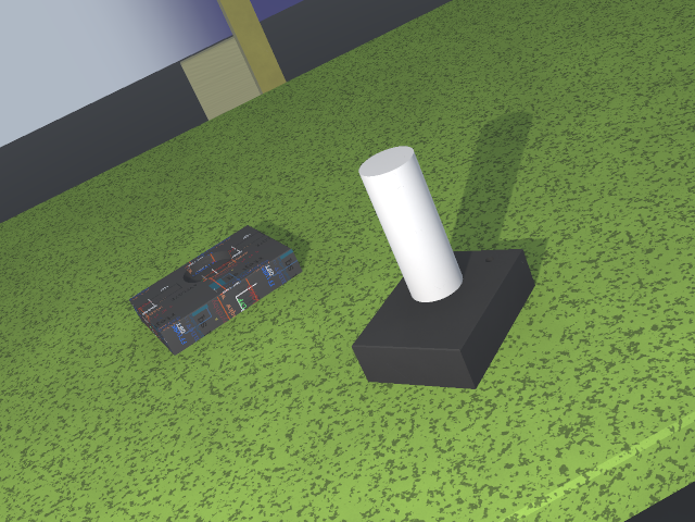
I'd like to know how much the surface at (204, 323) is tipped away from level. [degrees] 90 degrees
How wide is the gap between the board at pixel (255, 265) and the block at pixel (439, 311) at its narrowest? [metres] 0.101 meters
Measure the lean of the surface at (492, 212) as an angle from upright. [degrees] 90 degrees
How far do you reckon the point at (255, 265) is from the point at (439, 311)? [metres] 0.157 meters
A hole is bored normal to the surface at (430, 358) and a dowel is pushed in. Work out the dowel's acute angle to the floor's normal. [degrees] 90 degrees
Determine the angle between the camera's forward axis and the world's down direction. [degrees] 63 degrees
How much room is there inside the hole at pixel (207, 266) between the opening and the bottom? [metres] 0.006 meters
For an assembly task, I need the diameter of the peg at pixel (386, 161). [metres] 0.025 meters
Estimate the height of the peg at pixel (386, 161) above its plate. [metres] 0.067 meters
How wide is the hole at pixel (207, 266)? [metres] 0.033 meters
